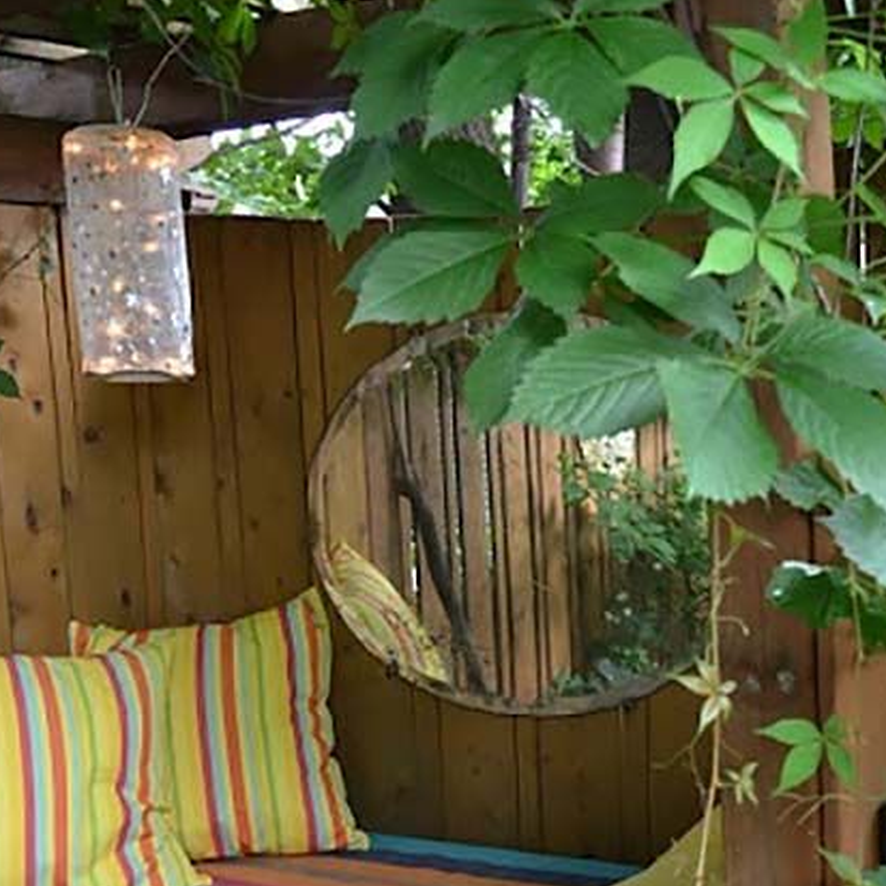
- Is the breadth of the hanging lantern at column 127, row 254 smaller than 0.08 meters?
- no
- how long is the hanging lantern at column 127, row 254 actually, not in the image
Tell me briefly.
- Probably 0.36 meters.
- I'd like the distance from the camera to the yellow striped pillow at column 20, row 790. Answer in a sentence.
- The camera is 3.35 meters from the yellow striped pillow at column 20, row 790.
